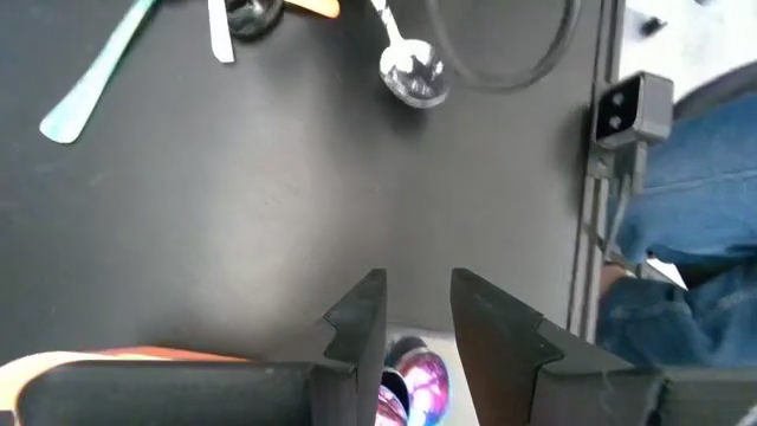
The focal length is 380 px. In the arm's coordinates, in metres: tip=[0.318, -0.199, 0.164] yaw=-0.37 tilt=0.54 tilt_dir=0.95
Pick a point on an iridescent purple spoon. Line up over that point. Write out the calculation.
Iridescent purple spoon: pixel (414, 385)
Going straight down, the gripper lands at: (363, 284)
Gap right in the image ≈ 0.028 m
Gap up in the image ≈ -0.062 m
Image right, in the arm's axes = (cos(yaw), sin(yaw)) = (cos(-0.37), sin(-0.37)) = (0.932, -0.362)
Image up, in the arm's axes = (-sin(yaw), cos(yaw)) = (0.362, 0.932)
Move = gap right × image right + gap up × image up = 0.028 × (0.932, -0.362) + (-0.062) × (0.362, 0.932) = (0.004, -0.068) m
Goal = tip + move = (0.318, -0.199) + (0.004, -0.068) = (0.322, -0.267) m
Distance to move = √(0.004² + (-0.068)²) = 0.068 m
Lined up to begin with (within 0.02 m)? 0.068 ≥ 0.02, so no
